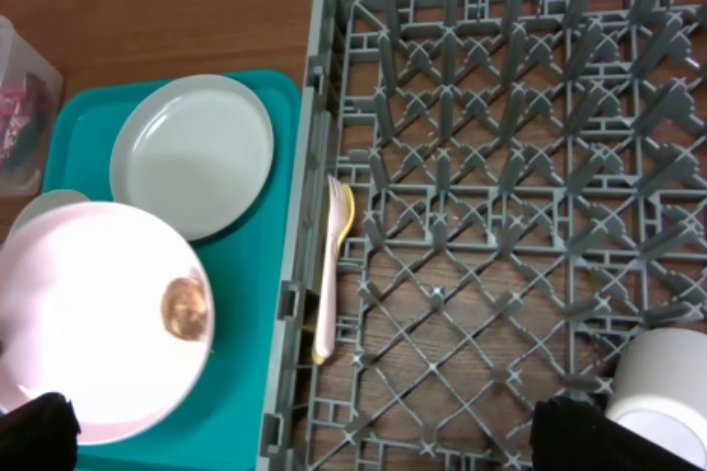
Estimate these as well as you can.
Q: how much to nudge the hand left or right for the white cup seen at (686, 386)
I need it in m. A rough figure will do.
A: right: 0.22 m
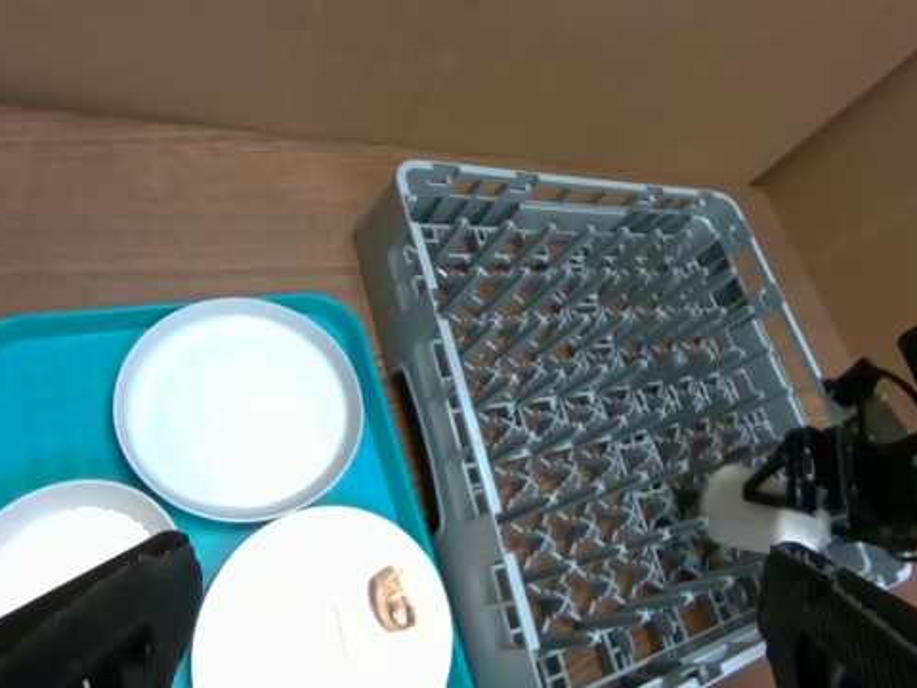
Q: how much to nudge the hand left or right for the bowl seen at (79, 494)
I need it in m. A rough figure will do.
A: left: 0.26 m
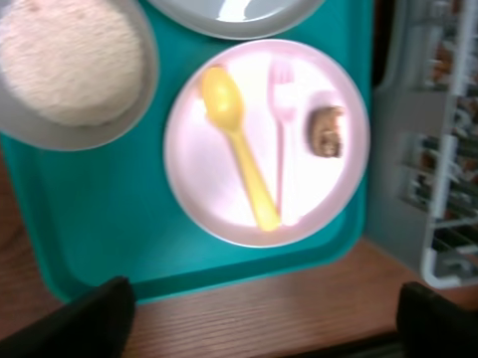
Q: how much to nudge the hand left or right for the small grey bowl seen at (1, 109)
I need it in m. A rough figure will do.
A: left: 0.18 m
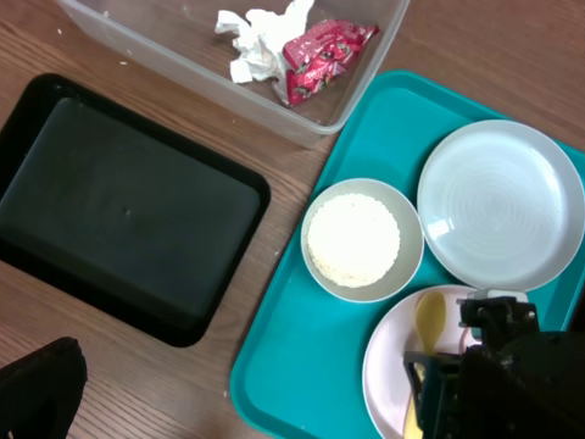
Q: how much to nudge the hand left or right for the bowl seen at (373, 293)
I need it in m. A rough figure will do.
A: right: 0.10 m
